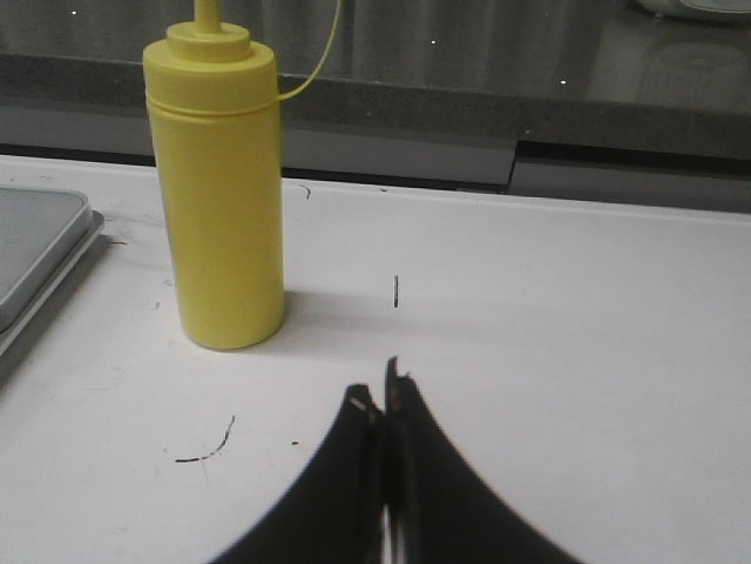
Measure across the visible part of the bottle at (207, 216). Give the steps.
Actual size ≈ 17.3 cm
Edge pixels: (185, 333), (243, 28)
Apparent size = √((243 - 185)² + (333 - 28)²) = 310 px
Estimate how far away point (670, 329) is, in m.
0.391
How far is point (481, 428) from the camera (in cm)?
30.8
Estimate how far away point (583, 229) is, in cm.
49.9
